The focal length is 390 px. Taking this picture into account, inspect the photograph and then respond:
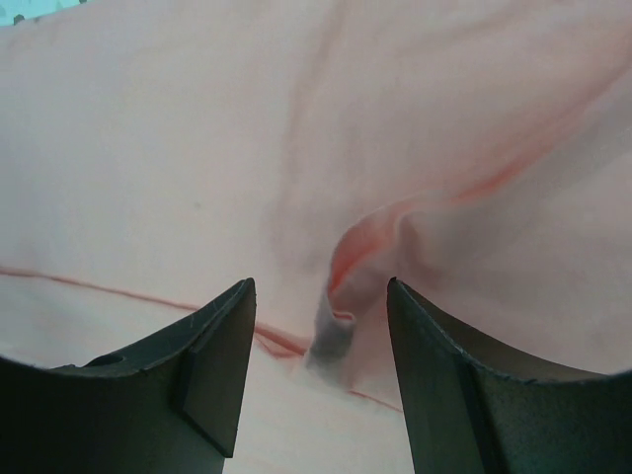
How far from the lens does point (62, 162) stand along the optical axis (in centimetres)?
25.9

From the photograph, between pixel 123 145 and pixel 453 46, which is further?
pixel 123 145

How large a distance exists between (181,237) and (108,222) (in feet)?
0.211

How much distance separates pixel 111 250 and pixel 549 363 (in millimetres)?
267

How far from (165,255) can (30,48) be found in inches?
6.22

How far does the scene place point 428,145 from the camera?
157 mm

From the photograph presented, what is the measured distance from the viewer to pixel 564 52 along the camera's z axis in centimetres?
13.0

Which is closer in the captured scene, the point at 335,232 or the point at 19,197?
the point at 335,232

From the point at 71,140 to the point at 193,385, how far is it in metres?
0.239

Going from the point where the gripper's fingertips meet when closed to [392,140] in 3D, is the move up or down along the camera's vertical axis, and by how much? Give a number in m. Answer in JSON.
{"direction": "up", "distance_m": 0.061}

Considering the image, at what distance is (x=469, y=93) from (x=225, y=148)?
0.119 metres

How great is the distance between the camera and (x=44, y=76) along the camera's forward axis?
245 mm

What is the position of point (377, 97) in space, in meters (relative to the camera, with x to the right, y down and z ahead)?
(0.022, -0.060, 0.160)

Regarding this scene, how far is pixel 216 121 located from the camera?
0.649 feet

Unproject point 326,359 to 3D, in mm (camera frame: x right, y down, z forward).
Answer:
(1, 62, 207)

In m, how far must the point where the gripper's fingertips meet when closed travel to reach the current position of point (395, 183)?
0.057

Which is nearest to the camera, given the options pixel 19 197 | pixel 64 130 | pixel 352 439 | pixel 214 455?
pixel 214 455

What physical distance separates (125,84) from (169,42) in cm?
4.0

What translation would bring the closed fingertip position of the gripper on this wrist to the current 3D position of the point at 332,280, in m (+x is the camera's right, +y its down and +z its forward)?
(0.006, 0.001, 0.043)

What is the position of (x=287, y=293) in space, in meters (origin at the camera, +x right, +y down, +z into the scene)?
(-0.019, 0.027, 0.207)

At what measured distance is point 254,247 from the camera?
208mm

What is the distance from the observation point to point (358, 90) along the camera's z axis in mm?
163

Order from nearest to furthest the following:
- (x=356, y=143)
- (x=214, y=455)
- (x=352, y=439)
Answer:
(x=214, y=455) < (x=356, y=143) < (x=352, y=439)

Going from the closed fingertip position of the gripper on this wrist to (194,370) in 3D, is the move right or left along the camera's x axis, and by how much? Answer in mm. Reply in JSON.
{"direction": "left", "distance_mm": 25}

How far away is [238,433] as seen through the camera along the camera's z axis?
10.02 inches

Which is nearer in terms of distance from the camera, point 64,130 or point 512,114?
point 512,114

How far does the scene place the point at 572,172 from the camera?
5.43 inches
